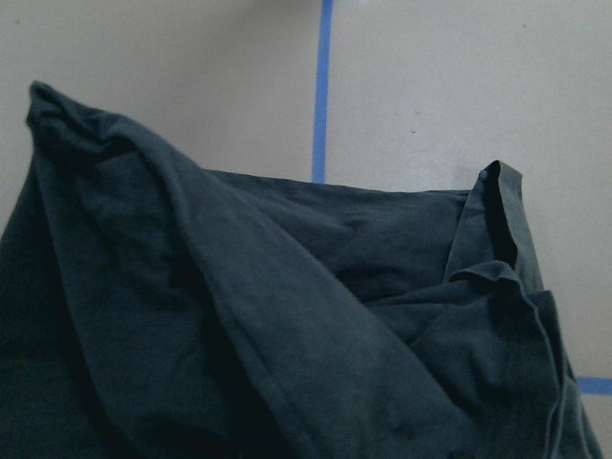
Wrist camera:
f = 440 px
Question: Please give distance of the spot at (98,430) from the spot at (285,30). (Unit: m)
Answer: I'd say 0.341 metres.

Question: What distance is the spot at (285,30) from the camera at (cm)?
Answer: Estimated at 39.8 centimetres.

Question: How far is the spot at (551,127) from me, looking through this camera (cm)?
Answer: Estimated at 35.6 centimetres.

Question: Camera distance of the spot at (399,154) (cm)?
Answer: Its depth is about 33.9 centimetres.

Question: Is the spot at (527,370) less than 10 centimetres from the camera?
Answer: No.

